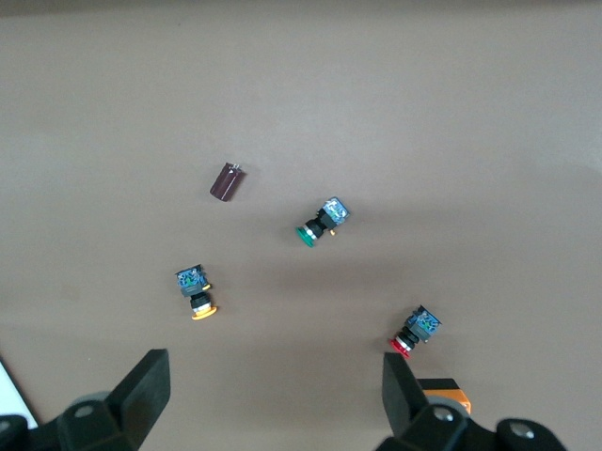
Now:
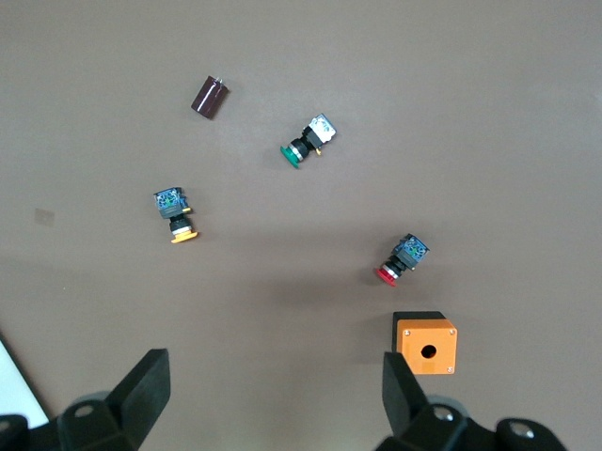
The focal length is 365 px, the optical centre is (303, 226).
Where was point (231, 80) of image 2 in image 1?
[247, 163]
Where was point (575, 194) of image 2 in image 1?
[583, 266]
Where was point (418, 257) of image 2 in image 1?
[430, 331]
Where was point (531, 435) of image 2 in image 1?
on the gripper
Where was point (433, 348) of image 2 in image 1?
hidden
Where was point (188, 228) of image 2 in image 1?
[208, 305]
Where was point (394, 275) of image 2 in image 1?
[407, 348]
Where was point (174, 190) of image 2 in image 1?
[194, 269]
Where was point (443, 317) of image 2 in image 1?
[456, 385]
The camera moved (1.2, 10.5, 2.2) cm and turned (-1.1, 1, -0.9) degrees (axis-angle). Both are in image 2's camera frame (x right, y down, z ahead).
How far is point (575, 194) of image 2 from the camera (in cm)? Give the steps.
In image 1: (583, 266)
Lens distortion: small
Corrected for the turn = (583, 266) rotated by (1.1, -1, 0.9) degrees = (572, 263)
Shift in y = 263 − 194 = 69 px
Pixels from centre = 263 − 226 = 37 px
Depth = (focal length × move down − pixels from centre × move ahead) / shift = (365 × 10.5 − 37 × 2.2) / 69 = (3832.5 − 81.4) / 69 = 3751.1 / 69 = 54.4 cm
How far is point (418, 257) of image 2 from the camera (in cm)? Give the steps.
In image 1: (430, 331)
Lens distortion: small
Corrected for the turn = (430, 331) rotated by (1.1, -1, 0.9) degrees = (421, 325)
Shift in y = 325 − 257 = 68 px
Pixels from centre = 325 − 226 = 99 px
Depth = (focal length × move down − pixels from centre × move ahead) / shift = (365 × 10.5 − 99 × 2.2) / 68 = (3832.5 − 217.8) / 68 = 3614.7 / 68 = 53.2 cm
